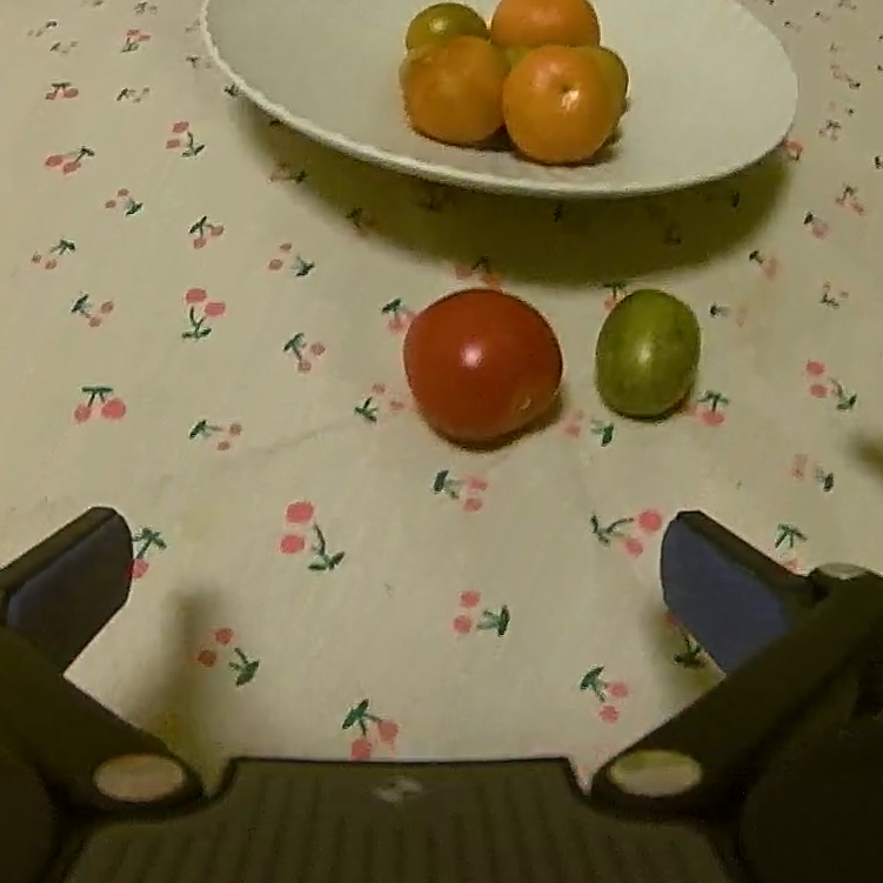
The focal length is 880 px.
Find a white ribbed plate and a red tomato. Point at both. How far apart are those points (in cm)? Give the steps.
White ribbed plate: pixel (306, 25), depth ~ 31.2 cm
Red tomato: pixel (482, 359), depth ~ 19.8 cm
Gap in the image plane ~ 12.8 cm
Depth gap = 31.2 - 19.8 = 11.4 cm
Total distance = sqrt(gap in the image plane**2 + depth gap**2) = sqrt(12.8**2 + 11.4**2) = 17.1 cm
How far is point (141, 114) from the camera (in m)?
0.302
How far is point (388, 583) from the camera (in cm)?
18.4
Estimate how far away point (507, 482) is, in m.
0.203
